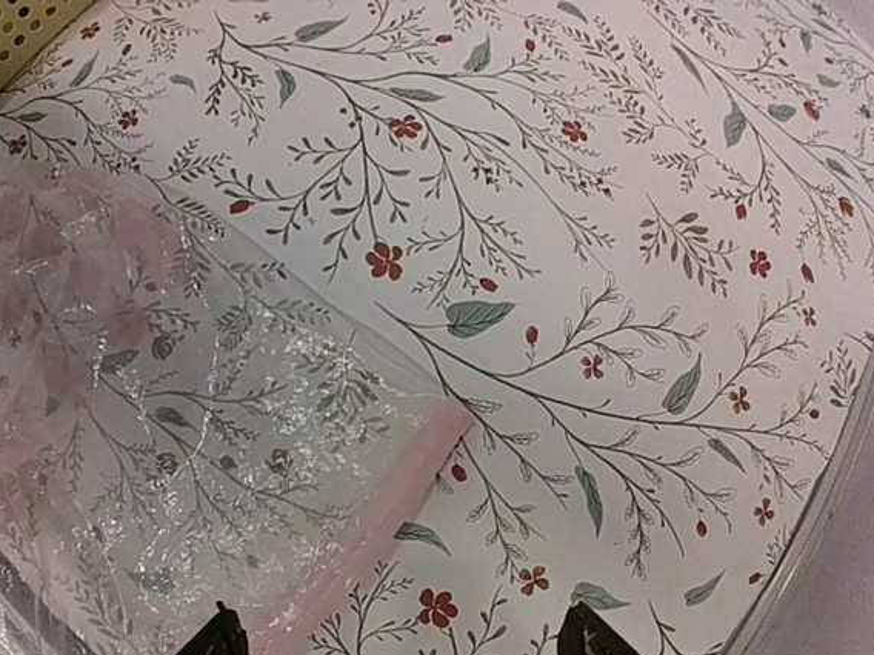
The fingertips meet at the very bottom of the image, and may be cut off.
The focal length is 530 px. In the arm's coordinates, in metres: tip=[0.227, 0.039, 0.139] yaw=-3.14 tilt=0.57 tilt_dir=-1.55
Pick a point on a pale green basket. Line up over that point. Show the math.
Pale green basket: at (28, 23)
Going straight down, the gripper lands at: (403, 524)
Error right in the image ≈ -0.247 m
Error up in the image ≈ 0.307 m
Image right, in the arm's axes = (cos(yaw), sin(yaw)) = (cos(-3.14), sin(-3.14)) = (-1.000, -0.002)
Image up, in the arm's axes = (-sin(yaw), cos(yaw)) = (0.002, -1.000)
Move = error right × image right + error up × image up = -0.247 × (-1.000, -0.002) + 0.307 × (0.002, -1.000) = (0.248, -0.307) m
New position = tip + move = (0.227, 0.039) + (0.248, -0.307) = (0.475, -0.268) m
Length of the move = √(0.248² + (-0.307)²) = 0.395 m
Already lined up (within 0.02 m)? 0.395 ≥ 0.02, so no
